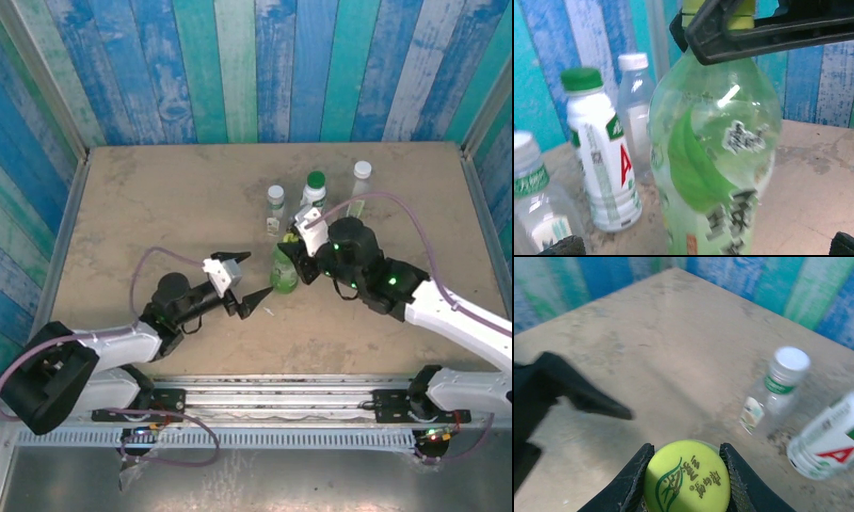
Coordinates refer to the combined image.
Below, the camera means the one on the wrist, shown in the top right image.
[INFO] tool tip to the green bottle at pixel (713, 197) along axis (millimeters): 29
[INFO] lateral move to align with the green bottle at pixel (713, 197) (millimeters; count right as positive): +3
